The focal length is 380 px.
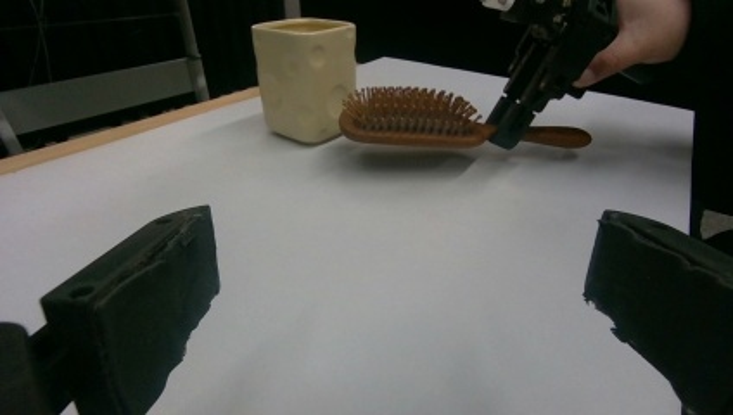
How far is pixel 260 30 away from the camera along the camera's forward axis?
1.153 ft

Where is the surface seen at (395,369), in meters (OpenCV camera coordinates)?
(0.014, 0.079, 0.184)

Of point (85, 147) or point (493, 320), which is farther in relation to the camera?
point (85, 147)

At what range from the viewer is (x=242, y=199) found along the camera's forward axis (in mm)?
309

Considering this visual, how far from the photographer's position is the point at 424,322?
8.14 inches

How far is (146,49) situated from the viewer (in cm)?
172.4

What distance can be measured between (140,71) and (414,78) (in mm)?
1471

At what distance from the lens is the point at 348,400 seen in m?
0.170

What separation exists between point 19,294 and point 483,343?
0.267 metres

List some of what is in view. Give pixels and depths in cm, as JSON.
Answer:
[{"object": "cup", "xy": [305, 78], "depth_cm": 34.9}, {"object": "hairbrush", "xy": [407, 118], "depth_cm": 33.3}]

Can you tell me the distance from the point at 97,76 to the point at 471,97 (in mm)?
1586

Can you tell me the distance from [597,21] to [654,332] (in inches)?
11.36

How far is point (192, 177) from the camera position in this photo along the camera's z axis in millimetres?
339

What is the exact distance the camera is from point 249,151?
38.5 centimetres

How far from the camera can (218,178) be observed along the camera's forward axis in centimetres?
33.7

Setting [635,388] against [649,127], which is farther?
[649,127]

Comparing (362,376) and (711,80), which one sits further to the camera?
(711,80)

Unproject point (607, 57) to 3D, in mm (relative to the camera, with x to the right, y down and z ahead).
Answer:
(194, -121, 300)
